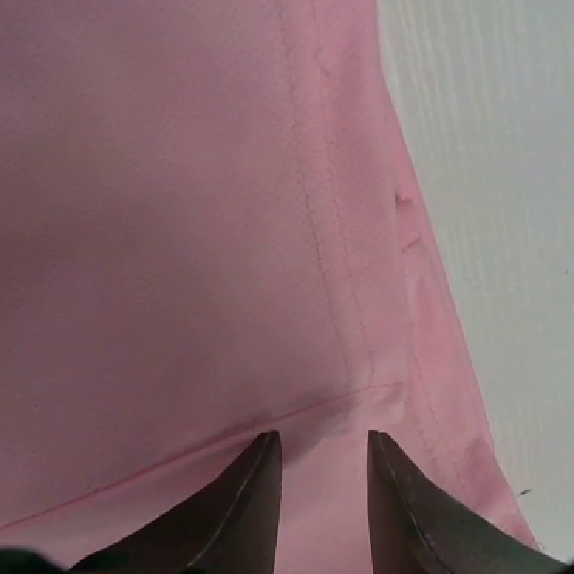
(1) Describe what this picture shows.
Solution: Two dark gripper fingers reach in from the bottom edge over pink fabric with stitched seams, which lies on a pale surface.
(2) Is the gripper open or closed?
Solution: The gripper is open, with a gap between its two fingers.
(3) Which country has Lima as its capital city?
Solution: Lima is the capital of Peru.
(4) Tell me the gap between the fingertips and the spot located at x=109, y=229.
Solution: about 7.0 cm
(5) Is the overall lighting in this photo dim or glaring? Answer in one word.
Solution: Dim
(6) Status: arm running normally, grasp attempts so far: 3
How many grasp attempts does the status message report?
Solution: 3 grasp attempts
